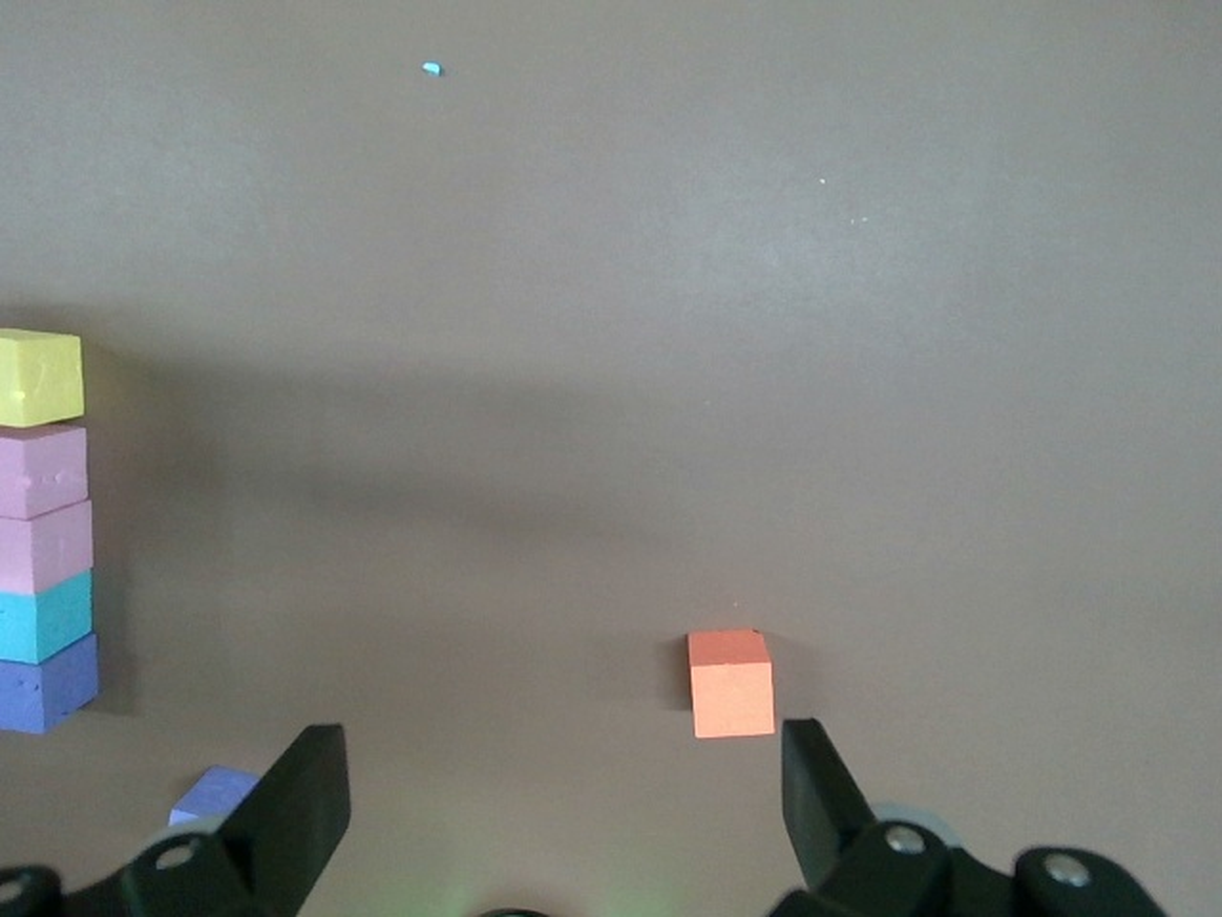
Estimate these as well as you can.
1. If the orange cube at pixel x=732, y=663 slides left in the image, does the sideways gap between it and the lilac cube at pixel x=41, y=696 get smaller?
yes
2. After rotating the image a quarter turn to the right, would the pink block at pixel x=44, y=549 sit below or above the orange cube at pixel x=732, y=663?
above
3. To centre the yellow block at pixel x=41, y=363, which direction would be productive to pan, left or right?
left
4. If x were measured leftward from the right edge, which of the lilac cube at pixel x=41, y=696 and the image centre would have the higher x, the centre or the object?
the object
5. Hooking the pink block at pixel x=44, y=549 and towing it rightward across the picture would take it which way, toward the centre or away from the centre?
toward the centre
